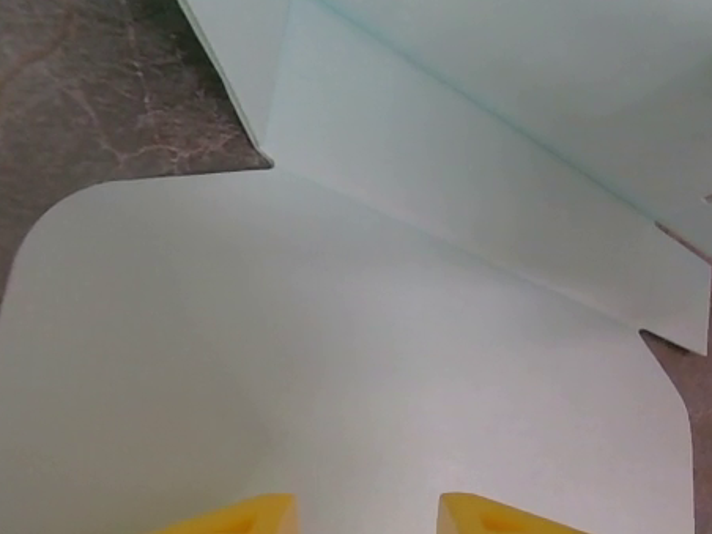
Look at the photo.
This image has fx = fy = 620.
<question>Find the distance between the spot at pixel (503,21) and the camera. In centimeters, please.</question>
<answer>13.4cm.</answer>
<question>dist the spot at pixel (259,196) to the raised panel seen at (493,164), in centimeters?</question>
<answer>7.5cm.</answer>
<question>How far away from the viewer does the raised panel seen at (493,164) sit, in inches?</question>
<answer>6.6in.</answer>
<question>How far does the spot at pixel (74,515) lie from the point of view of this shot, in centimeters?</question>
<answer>8.8cm.</answer>
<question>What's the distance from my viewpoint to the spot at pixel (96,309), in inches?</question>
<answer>3.7in.</answer>
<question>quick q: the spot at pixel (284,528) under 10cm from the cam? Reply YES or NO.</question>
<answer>YES.</answer>
